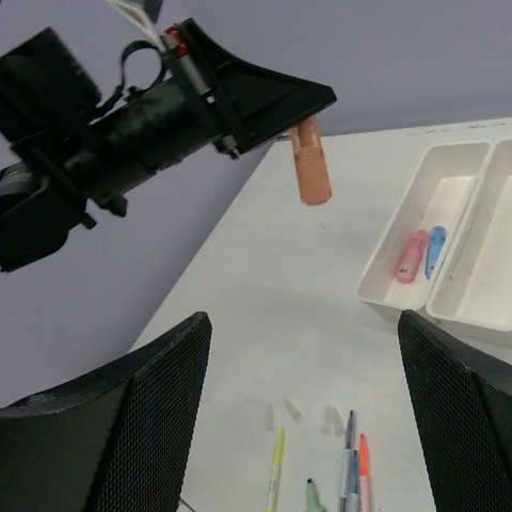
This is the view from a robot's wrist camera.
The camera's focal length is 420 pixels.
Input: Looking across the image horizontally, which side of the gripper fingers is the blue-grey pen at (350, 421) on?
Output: right
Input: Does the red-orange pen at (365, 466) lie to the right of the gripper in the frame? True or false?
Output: True
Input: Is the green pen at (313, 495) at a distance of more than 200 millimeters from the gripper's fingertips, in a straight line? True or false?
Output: True
